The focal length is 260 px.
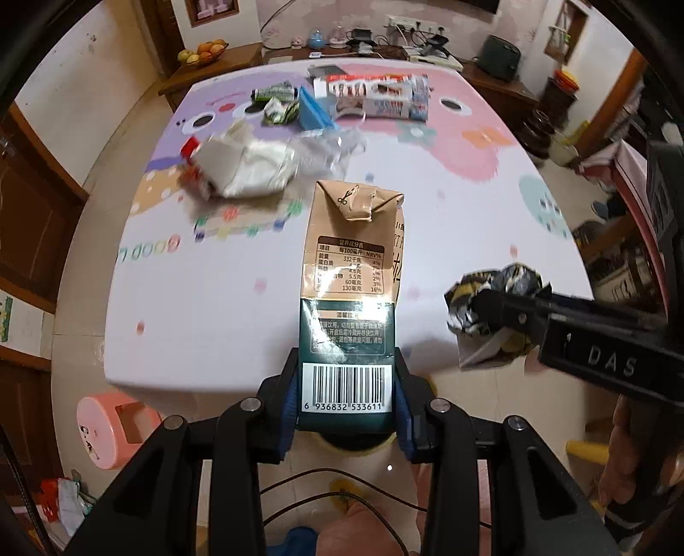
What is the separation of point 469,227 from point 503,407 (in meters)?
0.866

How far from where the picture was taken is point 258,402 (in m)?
0.078

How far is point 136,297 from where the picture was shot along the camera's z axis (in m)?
0.237

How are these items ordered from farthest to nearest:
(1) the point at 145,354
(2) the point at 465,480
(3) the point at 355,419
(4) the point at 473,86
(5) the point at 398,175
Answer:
(4) the point at 473,86 > (5) the point at 398,175 > (1) the point at 145,354 > (3) the point at 355,419 > (2) the point at 465,480

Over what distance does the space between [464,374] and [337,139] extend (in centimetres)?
85.2

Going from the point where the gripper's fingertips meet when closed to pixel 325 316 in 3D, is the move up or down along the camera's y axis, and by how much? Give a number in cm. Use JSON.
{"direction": "up", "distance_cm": 2.4}

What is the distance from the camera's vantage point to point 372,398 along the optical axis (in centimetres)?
9.4

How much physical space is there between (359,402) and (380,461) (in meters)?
0.847

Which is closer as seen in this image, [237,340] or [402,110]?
[237,340]

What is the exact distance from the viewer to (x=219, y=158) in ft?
0.734

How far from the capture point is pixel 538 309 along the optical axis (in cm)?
10.7

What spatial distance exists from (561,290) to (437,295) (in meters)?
0.190

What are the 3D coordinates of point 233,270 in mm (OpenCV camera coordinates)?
(-108, -19, 249)

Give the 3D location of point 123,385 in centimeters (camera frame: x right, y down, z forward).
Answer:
(-24.6, 10.9, 20.7)

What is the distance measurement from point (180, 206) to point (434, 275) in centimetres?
31.2

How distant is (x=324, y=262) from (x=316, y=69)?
48.6cm

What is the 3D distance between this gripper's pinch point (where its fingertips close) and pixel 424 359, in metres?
0.125

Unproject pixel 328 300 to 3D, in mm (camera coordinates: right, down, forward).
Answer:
(-5, 4, 103)

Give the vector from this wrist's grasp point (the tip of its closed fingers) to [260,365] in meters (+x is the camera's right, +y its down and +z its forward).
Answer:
(-0.071, 0.033, 0.090)

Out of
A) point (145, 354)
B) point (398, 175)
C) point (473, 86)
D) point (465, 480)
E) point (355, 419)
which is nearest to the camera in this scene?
point (465, 480)

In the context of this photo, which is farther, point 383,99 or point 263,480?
point 263,480

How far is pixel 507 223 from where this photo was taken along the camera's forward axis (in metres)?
0.278

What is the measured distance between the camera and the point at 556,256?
10.48 inches

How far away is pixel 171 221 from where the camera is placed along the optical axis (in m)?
0.270

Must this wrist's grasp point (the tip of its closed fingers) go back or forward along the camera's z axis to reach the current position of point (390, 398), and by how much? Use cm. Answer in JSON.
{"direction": "back", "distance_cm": 3.6}

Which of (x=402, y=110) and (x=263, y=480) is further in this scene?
(x=263, y=480)

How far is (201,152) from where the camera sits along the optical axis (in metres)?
0.212
